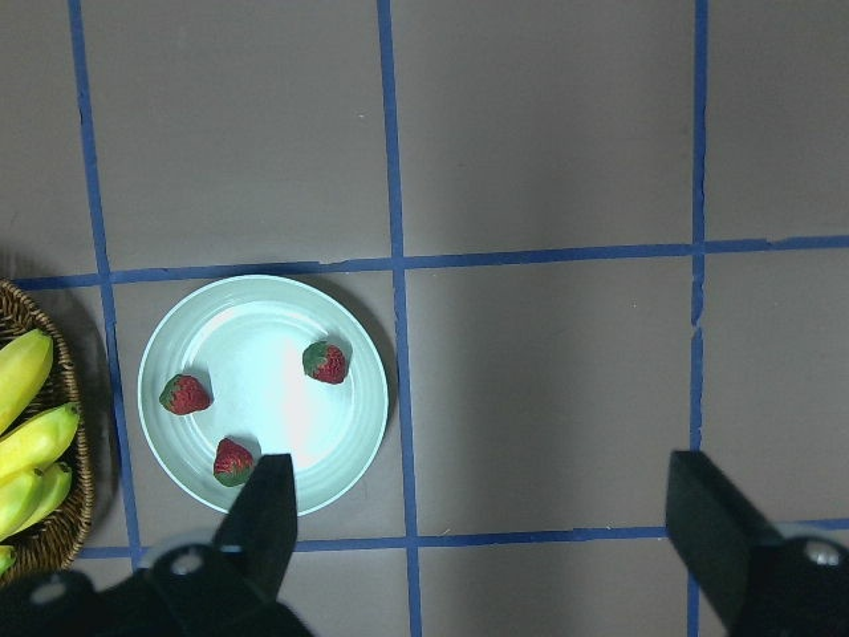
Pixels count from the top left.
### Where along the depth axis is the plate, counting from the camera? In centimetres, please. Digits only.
50.2

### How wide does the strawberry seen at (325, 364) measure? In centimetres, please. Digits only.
3.6

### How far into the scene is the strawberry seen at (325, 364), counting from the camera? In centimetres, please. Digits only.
47.8

